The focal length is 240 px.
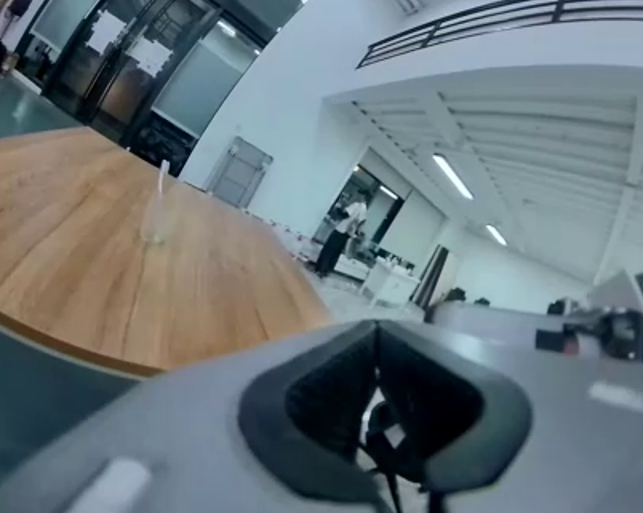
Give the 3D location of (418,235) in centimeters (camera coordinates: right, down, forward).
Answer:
(225.0, -43.6, 535.2)

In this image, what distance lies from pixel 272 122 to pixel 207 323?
3.357 metres

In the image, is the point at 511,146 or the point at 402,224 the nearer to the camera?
the point at 511,146

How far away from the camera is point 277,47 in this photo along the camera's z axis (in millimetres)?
2604

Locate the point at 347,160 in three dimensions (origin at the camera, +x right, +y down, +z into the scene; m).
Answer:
(0.419, -1.598, 3.796)

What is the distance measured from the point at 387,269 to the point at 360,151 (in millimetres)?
2165

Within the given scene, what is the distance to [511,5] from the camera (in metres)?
1.027

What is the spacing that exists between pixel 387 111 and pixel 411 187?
7.081 feet

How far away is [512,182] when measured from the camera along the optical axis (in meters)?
2.549

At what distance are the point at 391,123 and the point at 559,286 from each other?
4992 millimetres

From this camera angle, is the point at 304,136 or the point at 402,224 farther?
the point at 402,224

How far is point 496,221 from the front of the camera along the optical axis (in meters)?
4.086

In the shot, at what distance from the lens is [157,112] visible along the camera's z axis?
2685mm

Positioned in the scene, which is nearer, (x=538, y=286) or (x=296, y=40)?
(x=296, y=40)

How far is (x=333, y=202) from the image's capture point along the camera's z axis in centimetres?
400.2

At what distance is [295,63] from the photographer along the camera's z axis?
2.779 meters

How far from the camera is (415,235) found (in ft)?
17.411

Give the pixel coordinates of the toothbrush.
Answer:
(163, 181)
